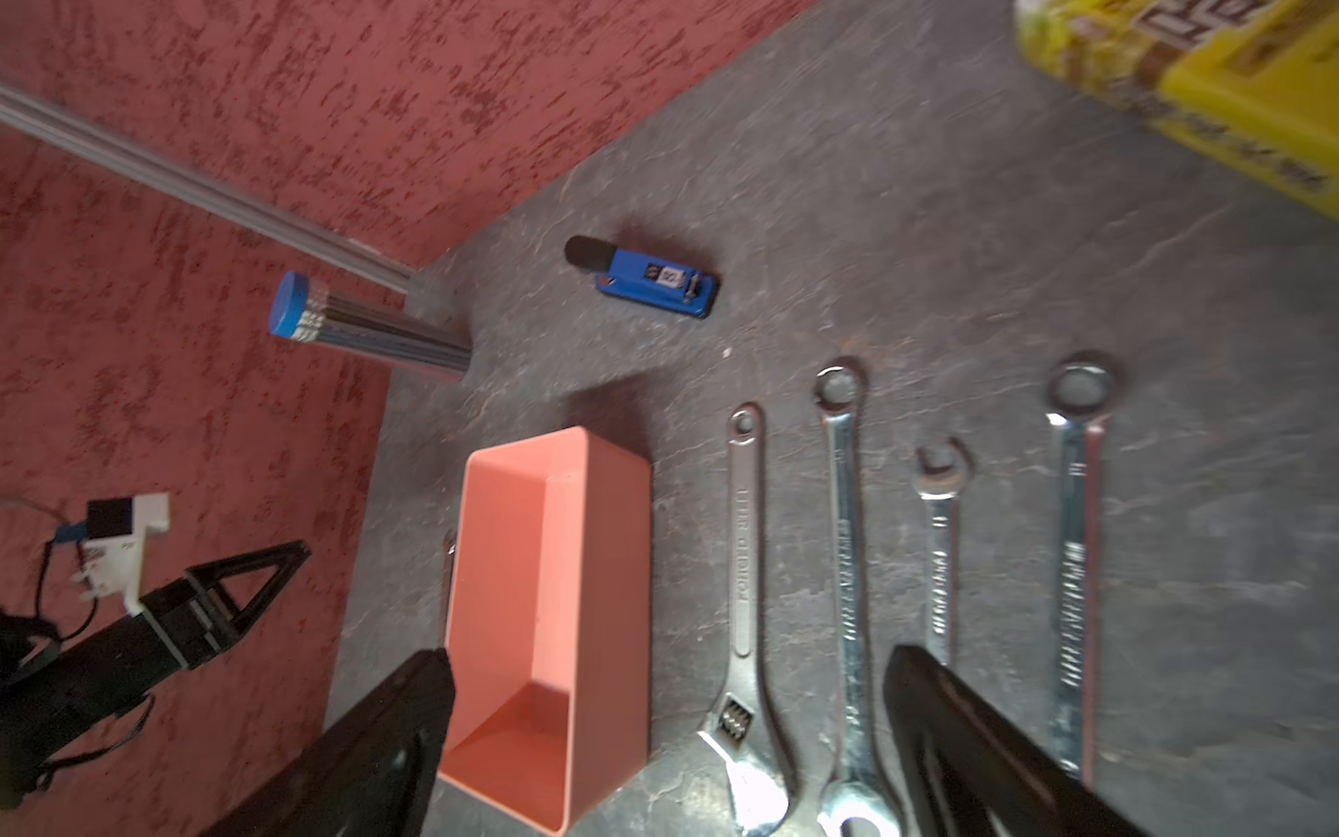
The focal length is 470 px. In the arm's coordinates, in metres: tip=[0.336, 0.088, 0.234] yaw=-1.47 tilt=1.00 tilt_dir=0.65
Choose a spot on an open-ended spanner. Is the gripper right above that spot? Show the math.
Open-ended spanner: pixel (736, 730)
Where the gripper would land: (919, 624)
Offset right in the picture ≈ -0.112 m
Offset up in the picture ≈ -0.062 m
Picture right, in the arm's axes = (cos(yaw), sin(yaw)) = (cos(-1.47), sin(-1.47)) = (0.101, -0.995)
Picture up, in the arm's axes = (-sin(yaw), cos(yaw)) = (0.995, 0.101)
Move = offset right × picture right + offset up × picture up = -0.112 × (0.101, -0.995) + (-0.062) × (0.995, 0.101) = (-0.073, 0.105) m
New position = tip + move = (0.336, 0.088) + (-0.073, 0.105) = (0.263, 0.193) m
Length of the move = √((-0.073)² + 0.105²) = 0.128 m
Lined up (within 0.02 m)? 0.128 ≥ 0.02, so no
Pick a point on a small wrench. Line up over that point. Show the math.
Small wrench: pixel (941, 480)
Where the gripper would land: (919, 624)
Offset right in the picture ≈ 0.024 m
Offset up in the picture ≈ 0.072 m
Picture right, in the arm's axes = (cos(yaw), sin(yaw)) = (cos(-1.47), sin(-1.47)) = (0.101, -0.995)
Picture up, in the arm's axes = (-sin(yaw), cos(yaw)) = (0.995, 0.101)
Move = offset right × picture right + offset up × picture up = 0.024 × (0.101, -0.995) + 0.072 × (0.995, 0.101) = (0.074, -0.017) m
New position = tip + move = (0.336, 0.088) + (0.074, -0.017) = (0.410, 0.071) m
Length of the move = √(0.074² + (-0.017)²) = 0.076 m
Lined up to begin with (within 0.02 m)? 0.076 ≥ 0.02, so no
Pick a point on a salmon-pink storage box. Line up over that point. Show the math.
Salmon-pink storage box: pixel (551, 582)
Where the gripper would land: (919, 624)
Offset right in the picture ≈ -0.309 m
Offset up in the picture ≈ 0.021 m
Picture right, in the arm's axes = (cos(yaw), sin(yaw)) = (cos(-1.47), sin(-1.47)) = (0.101, -0.995)
Picture up, in the arm's axes = (-sin(yaw), cos(yaw)) = (0.995, 0.101)
Move = offset right × picture right + offset up × picture up = -0.309 × (0.101, -0.995) + 0.021 × (0.995, 0.101) = (-0.010, 0.310) m
New position = tip + move = (0.336, 0.088) + (-0.010, 0.310) = (0.326, 0.398) m
Length of the move = √((-0.010)² + 0.310²) = 0.310 m
Lined up to begin with (within 0.02 m)? 0.310 ≥ 0.02, so no
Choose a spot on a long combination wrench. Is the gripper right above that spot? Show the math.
Long combination wrench: pixel (1085, 379)
Where the gripper would land: (919, 624)
Offset right in the picture ≈ 0.096 m
Offset up in the picture ≈ 0.112 m
Picture right, in the arm's axes = (cos(yaw), sin(yaw)) = (cos(-1.47), sin(-1.47)) = (0.101, -0.995)
Picture up, in the arm's axes = (-sin(yaw), cos(yaw)) = (0.995, 0.101)
Move = offset right × picture right + offset up × picture up = 0.096 × (0.101, -0.995) + 0.112 × (0.995, 0.101) = (0.121, -0.084) m
New position = tip + move = (0.336, 0.088) + (0.121, -0.084) = (0.457, 0.004) m
Length of the move = √(0.121² + (-0.084)²) = 0.147 m
Lined up (within 0.02 m)? 0.147 ≥ 0.02, so no
